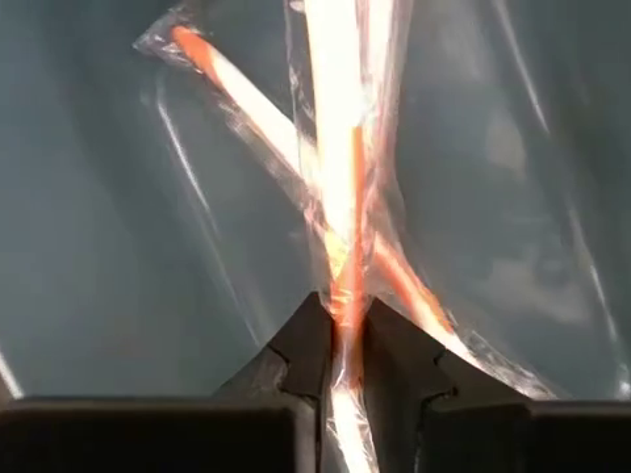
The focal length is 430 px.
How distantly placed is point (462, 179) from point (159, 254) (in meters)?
0.095

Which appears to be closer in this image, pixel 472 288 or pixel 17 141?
pixel 17 141

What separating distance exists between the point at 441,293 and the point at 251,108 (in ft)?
0.274

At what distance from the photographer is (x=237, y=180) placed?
14.4 cm

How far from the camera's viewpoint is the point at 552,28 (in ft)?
0.374

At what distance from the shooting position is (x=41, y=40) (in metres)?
0.109

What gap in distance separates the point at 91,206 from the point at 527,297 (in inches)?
5.09

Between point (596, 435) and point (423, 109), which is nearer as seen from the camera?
point (596, 435)

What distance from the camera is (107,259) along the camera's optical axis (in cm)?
11.8

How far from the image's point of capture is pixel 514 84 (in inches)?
4.63

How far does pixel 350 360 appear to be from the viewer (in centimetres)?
9.3

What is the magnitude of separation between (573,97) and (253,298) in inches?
4.58

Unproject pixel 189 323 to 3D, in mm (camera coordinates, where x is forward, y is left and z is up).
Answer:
(137, 41, -28)

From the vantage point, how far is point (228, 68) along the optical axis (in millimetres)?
134

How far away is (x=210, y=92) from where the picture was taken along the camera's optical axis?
0.453 feet

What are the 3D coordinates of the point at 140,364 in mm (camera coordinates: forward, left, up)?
(118, 49, -36)

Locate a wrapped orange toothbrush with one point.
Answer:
[337,197]
